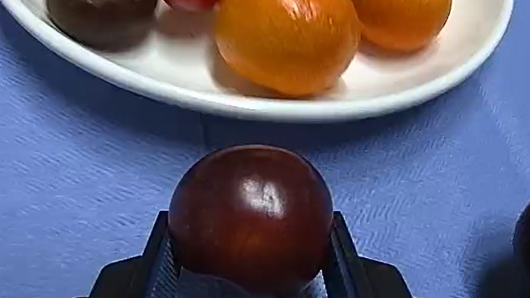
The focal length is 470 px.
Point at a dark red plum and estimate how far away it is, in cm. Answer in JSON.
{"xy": [252, 218], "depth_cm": 9.8}
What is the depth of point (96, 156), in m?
0.156
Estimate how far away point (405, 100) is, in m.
0.143
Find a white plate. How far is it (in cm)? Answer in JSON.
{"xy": [486, 42], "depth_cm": 16.4}
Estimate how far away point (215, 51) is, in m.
0.174
